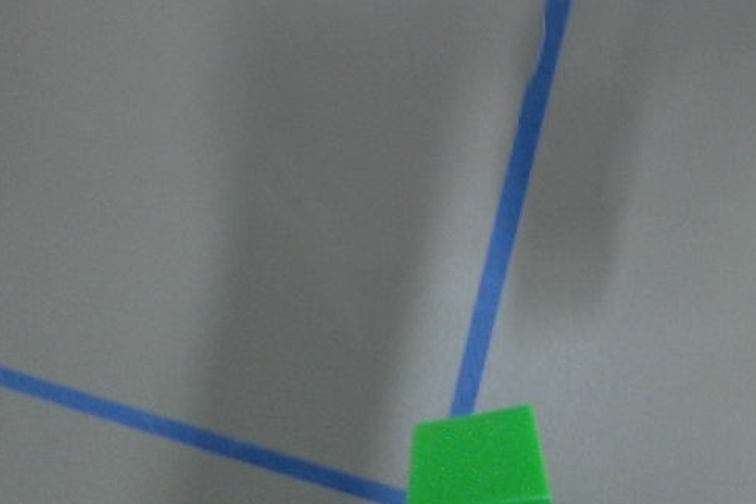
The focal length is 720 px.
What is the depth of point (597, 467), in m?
0.305
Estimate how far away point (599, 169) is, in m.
0.287
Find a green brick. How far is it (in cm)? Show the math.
Location: (477, 465)
Opposite edges: (408, 495), (545, 471)
Span in the image = sqrt((545 - 408)^2 + (495 - 471)^2) = 139 px
Physical span ≈ 3.0 cm
Depth = focal length * physical span / span in the image = 720 * 3.0 / 139 = 15.5 cm
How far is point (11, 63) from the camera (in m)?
0.317
